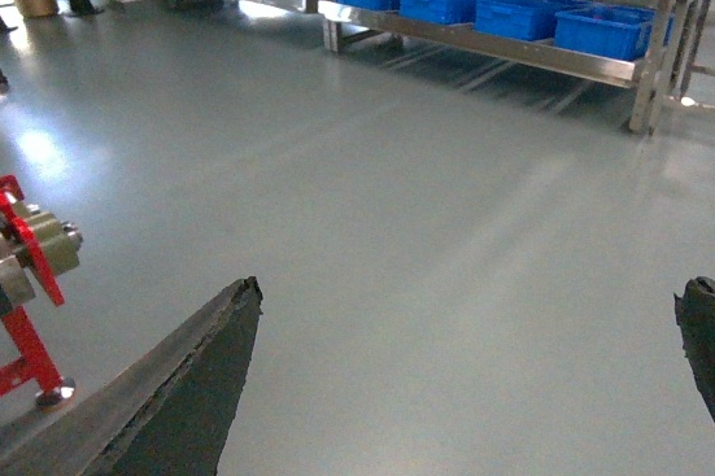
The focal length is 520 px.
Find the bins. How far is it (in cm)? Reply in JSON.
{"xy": [611, 31], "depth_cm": 218.0}
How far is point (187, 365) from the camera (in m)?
0.073
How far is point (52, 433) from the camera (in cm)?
6.1
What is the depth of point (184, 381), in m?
0.072
